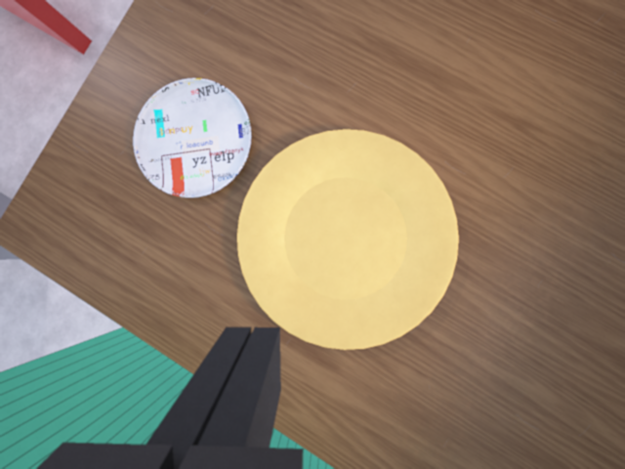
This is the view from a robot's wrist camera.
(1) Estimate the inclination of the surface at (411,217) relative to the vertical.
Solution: 72 deg
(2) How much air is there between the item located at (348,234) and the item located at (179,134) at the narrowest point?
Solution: 1.0 inches
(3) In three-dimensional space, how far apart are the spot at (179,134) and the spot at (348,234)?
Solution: 9.5 inches
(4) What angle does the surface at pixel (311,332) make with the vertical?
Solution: 78 deg
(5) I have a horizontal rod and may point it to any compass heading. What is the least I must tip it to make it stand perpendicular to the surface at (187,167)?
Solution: 90 deg
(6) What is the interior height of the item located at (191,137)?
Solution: 0.3 inches
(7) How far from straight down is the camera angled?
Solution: 5 deg
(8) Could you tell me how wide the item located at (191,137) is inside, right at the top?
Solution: 5.6 inches
